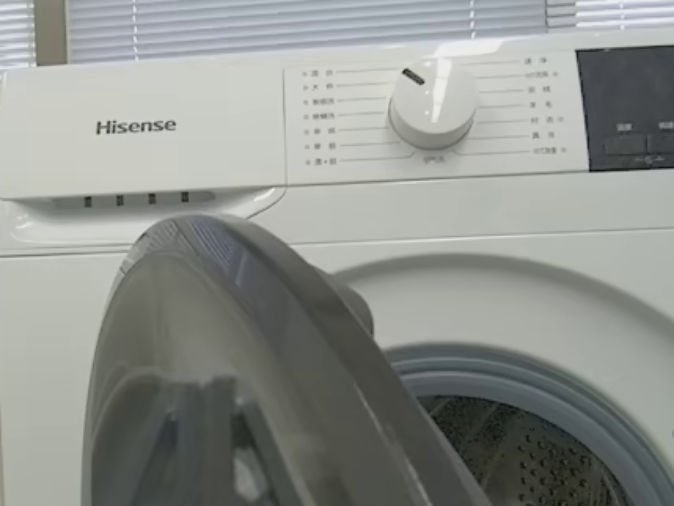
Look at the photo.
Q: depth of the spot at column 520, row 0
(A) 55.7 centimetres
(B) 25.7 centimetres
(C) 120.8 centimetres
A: (C)
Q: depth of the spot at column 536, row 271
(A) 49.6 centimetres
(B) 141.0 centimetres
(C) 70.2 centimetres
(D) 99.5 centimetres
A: (A)
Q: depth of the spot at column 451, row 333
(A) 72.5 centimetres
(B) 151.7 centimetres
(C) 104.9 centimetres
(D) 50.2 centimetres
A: (D)
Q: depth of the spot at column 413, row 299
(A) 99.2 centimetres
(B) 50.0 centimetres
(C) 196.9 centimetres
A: (B)
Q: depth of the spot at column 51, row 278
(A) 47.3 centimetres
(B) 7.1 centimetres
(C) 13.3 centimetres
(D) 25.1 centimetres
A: (A)
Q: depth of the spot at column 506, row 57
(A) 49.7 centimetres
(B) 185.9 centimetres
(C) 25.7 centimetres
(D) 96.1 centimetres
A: (A)
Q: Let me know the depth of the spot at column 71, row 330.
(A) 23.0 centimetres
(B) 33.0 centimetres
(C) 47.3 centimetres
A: (C)
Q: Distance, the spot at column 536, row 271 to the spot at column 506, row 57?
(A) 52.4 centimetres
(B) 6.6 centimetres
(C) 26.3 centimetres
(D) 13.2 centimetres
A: (D)
